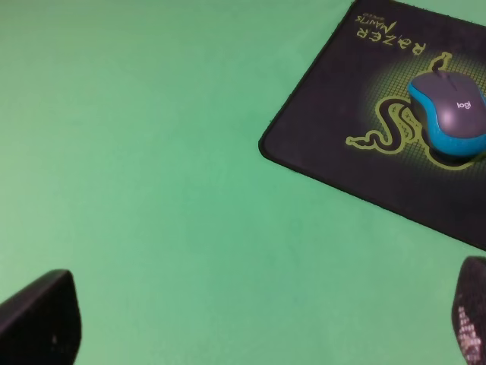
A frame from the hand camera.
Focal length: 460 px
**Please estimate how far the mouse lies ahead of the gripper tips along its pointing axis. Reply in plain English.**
Approximately 28.7 centimetres.

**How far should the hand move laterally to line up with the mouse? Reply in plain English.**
Should be 17.0 centimetres to the right.

